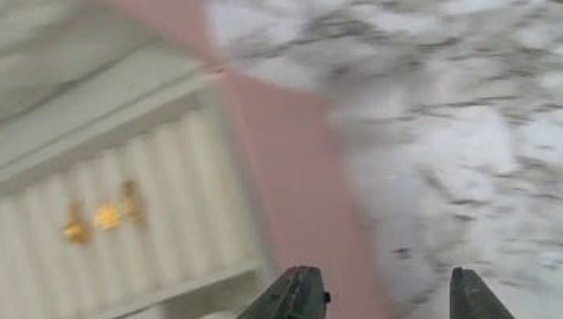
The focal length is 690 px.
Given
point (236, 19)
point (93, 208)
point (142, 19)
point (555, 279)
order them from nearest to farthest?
point (142, 19) → point (555, 279) → point (93, 208) → point (236, 19)

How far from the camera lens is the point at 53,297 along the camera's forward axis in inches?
11.43

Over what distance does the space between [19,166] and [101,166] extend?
0.031 metres

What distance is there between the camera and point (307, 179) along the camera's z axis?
10.57 inches

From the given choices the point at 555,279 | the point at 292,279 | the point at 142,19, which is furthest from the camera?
the point at 555,279

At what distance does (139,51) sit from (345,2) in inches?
3.87

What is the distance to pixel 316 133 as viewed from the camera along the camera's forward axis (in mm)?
293

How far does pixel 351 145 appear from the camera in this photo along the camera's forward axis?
30.5cm

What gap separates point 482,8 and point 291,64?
9.0 centimetres

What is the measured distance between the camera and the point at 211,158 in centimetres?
25.7

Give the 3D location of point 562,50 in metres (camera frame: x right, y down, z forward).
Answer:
(0.111, -0.044, 0.261)

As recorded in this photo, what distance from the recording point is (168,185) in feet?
0.873

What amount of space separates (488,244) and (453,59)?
7.8 cm

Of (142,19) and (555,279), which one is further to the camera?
(555,279)

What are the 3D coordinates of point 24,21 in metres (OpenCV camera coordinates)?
(-0.076, -0.042, 0.230)

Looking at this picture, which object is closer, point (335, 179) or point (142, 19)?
point (142, 19)

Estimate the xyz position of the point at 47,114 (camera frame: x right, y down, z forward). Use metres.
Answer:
(-0.086, -0.016, 0.280)

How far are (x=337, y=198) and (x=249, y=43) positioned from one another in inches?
3.62

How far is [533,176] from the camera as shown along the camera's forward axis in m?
0.264

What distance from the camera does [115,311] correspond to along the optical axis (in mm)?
264

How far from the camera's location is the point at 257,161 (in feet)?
0.789

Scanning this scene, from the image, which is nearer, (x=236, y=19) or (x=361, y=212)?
(x=361, y=212)

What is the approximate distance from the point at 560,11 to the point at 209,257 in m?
0.165
